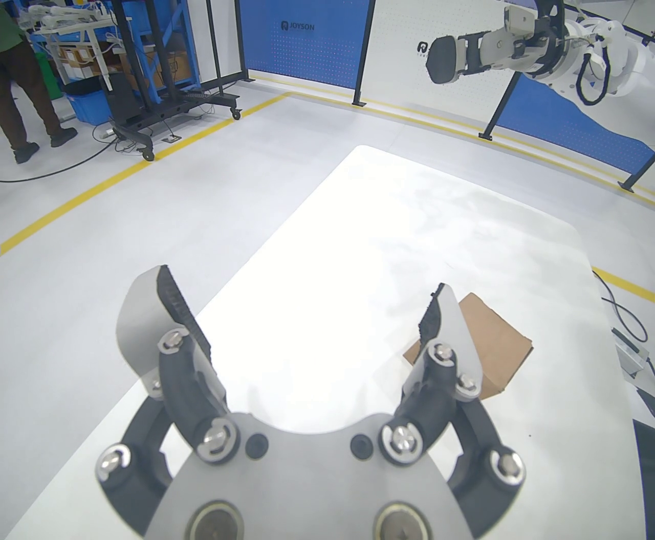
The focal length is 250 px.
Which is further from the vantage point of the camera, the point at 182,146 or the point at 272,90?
the point at 272,90

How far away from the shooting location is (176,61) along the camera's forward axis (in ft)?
7.254

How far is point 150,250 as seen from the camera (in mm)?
1182

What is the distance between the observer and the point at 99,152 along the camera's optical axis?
5.711ft

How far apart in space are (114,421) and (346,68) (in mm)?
3491

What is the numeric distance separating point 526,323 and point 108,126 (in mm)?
3057

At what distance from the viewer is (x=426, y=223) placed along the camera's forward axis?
0.491m

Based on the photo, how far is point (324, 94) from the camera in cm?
291.5

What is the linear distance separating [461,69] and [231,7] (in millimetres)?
3736

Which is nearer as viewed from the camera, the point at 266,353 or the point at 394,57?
the point at 266,353

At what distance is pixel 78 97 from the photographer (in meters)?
1.813

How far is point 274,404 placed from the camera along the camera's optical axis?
256mm

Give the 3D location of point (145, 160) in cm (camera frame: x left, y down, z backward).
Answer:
(120.1, -81.5, -169.4)

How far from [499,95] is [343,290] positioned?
311.6cm

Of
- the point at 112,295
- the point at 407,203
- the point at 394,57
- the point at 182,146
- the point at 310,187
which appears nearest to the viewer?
the point at 407,203

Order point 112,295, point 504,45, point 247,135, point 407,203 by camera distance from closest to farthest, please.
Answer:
point 504,45
point 407,203
point 112,295
point 247,135

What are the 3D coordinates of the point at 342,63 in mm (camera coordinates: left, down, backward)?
(-332, -2353, -2618)

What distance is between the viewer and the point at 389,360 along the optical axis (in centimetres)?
30.4

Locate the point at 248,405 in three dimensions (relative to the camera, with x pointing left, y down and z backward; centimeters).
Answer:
(6.7, 13.7, -25.3)

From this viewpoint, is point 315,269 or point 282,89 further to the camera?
point 282,89

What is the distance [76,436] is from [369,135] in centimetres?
272.4

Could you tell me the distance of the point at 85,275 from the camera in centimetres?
105.7

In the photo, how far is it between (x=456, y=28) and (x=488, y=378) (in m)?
3.146
